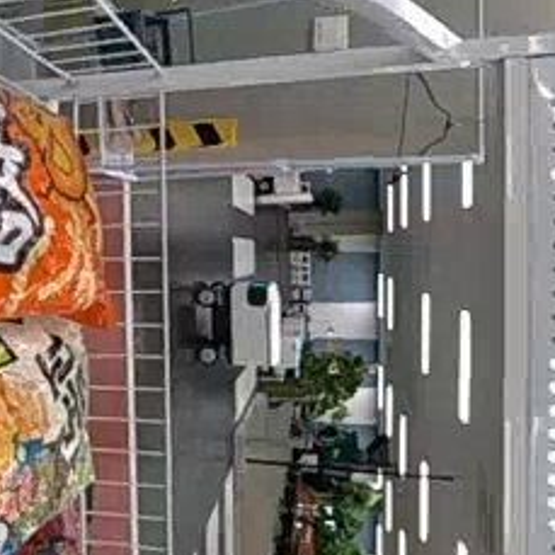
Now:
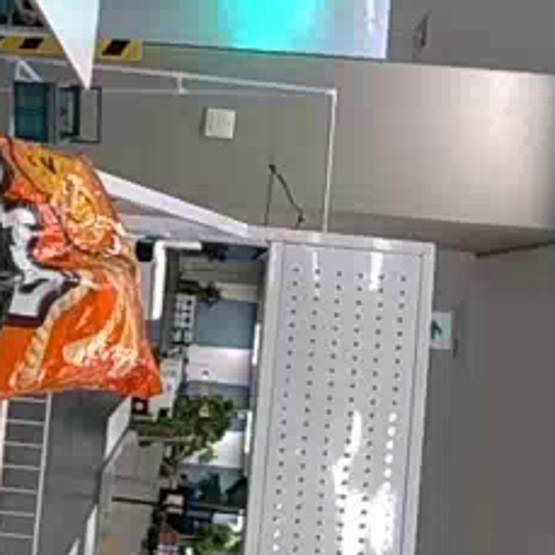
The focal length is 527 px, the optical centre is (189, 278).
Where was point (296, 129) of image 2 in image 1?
hidden
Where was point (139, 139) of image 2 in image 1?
hidden
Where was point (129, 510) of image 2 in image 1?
[263, 471]
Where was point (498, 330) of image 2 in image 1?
out of view
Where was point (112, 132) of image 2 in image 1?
hidden
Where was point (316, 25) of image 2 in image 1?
out of view
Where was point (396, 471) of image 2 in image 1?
out of view
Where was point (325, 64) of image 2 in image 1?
out of view
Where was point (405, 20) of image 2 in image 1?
out of view
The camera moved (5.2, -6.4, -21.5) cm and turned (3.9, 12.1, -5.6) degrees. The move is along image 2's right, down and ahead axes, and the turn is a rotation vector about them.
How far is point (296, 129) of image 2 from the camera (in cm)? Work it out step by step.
In image 1: hidden, so can't triangulate
Estimated depth ≈ 223.8 cm
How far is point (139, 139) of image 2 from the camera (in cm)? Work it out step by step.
In image 1: hidden, so can't triangulate
Estimated depth ≈ 227.4 cm
